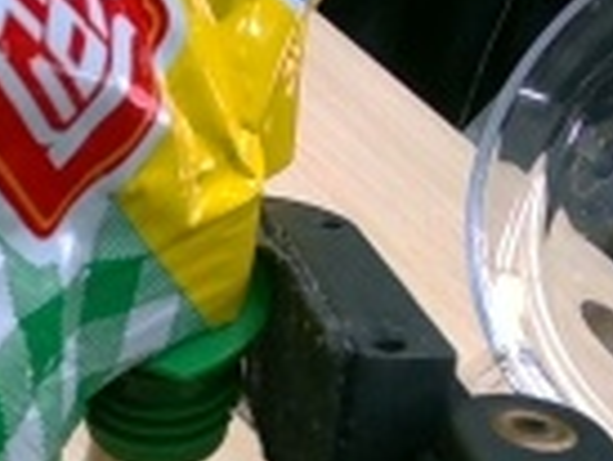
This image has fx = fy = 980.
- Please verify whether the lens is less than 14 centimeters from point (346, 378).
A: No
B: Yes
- B
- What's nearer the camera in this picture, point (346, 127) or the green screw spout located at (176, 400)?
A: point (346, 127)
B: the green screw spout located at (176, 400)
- B
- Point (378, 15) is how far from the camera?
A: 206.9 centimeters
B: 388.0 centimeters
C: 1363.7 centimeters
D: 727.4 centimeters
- A
